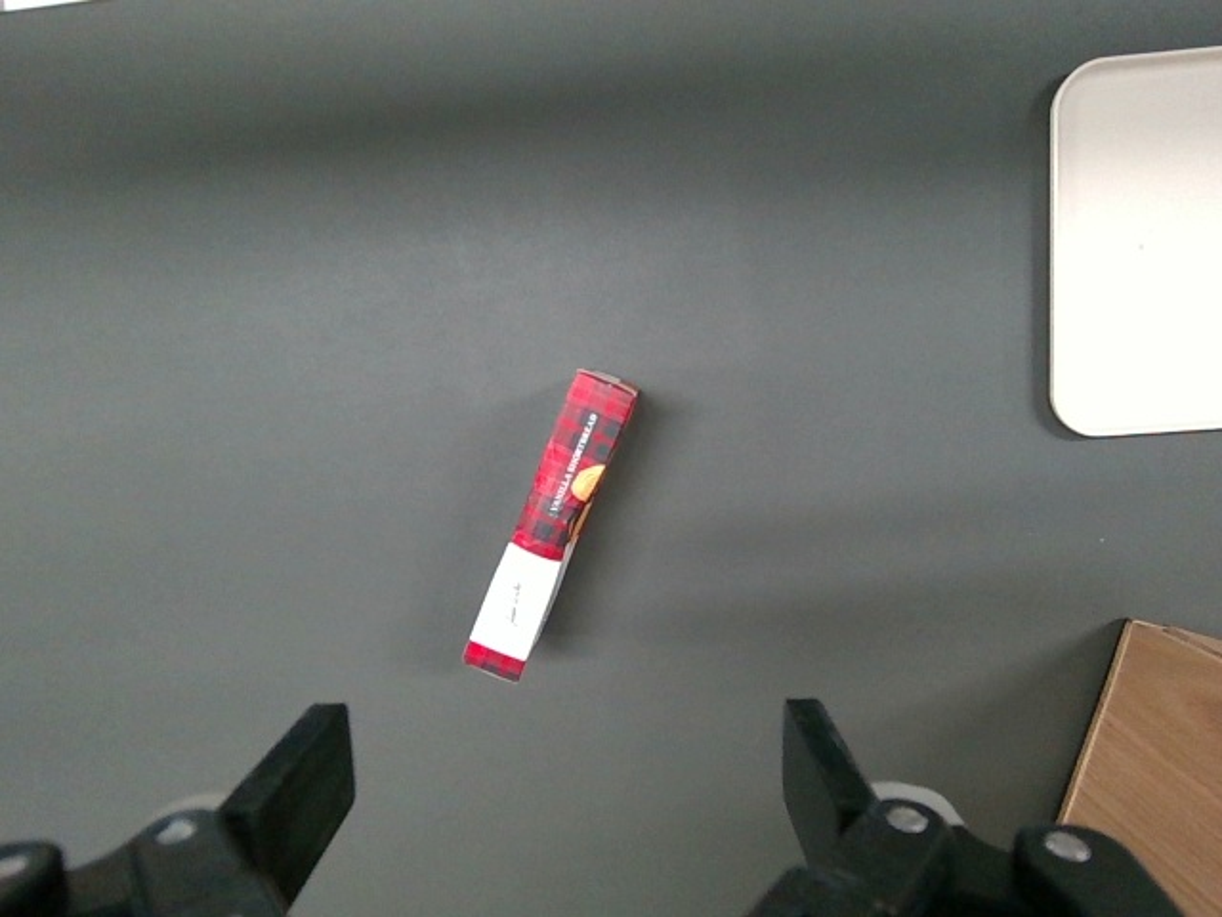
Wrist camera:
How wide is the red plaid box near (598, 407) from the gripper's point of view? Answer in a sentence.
The physical width of the red plaid box near (598, 407) comes out to 42 mm.

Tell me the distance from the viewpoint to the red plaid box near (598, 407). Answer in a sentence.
The red plaid box near (598, 407) sits 476 mm from the camera.

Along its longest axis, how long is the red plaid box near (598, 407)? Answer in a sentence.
The true length of the red plaid box near (598, 407), not its pixel size, is 221 mm.

